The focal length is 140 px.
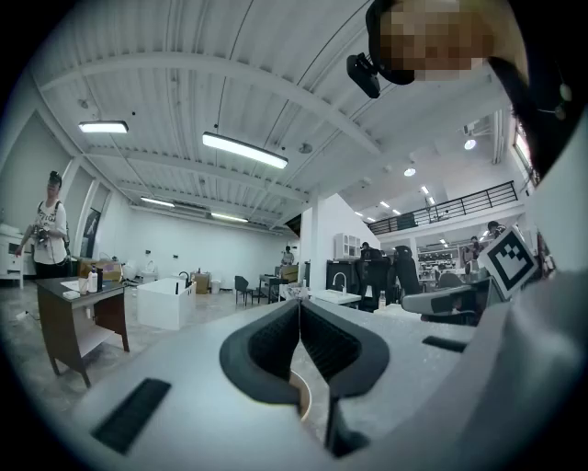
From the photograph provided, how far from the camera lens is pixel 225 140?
1349mm

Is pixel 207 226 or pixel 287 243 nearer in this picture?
pixel 207 226

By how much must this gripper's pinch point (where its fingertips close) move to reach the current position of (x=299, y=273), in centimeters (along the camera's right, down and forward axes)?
(7.2, 93.9, 317.0)

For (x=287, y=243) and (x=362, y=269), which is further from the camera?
(x=287, y=243)

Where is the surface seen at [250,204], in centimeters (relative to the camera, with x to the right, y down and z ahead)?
(-134.7, -83.7, 395.9)

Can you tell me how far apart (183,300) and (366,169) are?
3.505 metres

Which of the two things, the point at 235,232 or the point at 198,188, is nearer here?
the point at 198,188

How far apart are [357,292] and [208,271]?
471.2 centimetres

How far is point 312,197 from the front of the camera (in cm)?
292.7

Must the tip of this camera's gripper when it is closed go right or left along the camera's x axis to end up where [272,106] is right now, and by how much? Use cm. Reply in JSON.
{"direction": "left", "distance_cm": 27.3}

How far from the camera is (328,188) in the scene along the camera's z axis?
2.563 meters

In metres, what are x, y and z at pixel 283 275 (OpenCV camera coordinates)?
(-0.317, 1.101, 3.470)

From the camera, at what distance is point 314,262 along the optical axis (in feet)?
8.183

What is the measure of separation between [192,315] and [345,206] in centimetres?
504.6

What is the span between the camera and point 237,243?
16.223ft

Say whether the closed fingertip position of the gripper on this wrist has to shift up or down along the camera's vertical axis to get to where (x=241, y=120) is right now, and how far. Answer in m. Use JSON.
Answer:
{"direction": "up", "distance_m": 1.472}

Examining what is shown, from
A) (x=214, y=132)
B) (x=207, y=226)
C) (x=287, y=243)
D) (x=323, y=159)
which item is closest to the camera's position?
(x=214, y=132)

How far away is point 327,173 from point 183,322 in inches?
138.87

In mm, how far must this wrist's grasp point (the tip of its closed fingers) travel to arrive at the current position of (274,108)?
1896

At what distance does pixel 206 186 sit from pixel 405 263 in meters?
4.088

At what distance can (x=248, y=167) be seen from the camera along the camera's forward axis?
237.6 centimetres

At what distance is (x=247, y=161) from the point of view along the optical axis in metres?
2.196

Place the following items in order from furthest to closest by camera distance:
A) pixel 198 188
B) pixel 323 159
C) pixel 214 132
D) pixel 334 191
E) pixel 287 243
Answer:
pixel 287 243 > pixel 198 188 > pixel 334 191 > pixel 323 159 > pixel 214 132

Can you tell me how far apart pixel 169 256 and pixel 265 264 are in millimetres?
3515

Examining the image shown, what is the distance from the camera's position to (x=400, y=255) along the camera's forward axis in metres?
1.413

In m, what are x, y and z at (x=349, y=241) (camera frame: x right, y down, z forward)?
(1.563, 0.251, 3.867)

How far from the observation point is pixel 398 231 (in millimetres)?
5854
